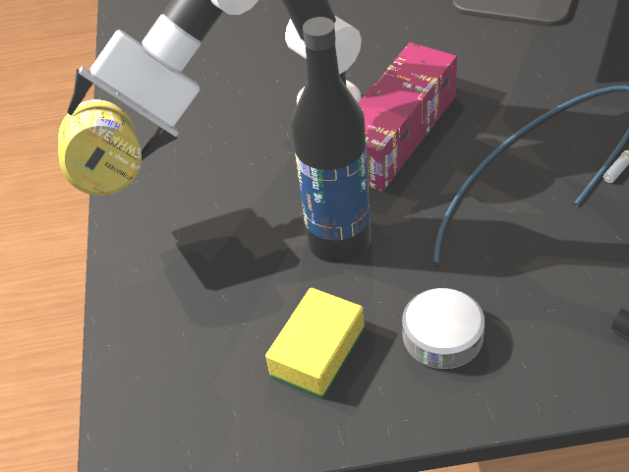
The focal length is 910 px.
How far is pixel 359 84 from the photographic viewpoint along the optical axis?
1.268 metres

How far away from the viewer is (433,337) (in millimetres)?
933

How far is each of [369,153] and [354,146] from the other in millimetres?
158

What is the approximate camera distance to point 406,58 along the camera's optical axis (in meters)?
1.187

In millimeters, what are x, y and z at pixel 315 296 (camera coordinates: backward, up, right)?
(-974, -65, 2)

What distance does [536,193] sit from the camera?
110.2 cm

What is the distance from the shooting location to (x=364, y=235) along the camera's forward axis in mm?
1042

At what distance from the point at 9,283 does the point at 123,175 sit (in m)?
1.386

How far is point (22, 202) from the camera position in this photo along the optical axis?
2.413 meters

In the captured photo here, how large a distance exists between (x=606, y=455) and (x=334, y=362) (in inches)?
42.06

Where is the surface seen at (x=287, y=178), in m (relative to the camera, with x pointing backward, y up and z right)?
(-1.156, 0.073, -0.034)

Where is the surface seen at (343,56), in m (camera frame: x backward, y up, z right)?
(-1.123, 0.221, 0.036)

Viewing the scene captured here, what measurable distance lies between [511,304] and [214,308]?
12.94 inches

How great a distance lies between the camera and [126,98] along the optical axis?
0.971 meters

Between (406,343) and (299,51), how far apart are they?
1.319 feet

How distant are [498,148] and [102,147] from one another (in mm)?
497

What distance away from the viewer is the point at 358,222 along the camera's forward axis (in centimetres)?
101.7

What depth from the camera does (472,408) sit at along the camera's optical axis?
914 millimetres
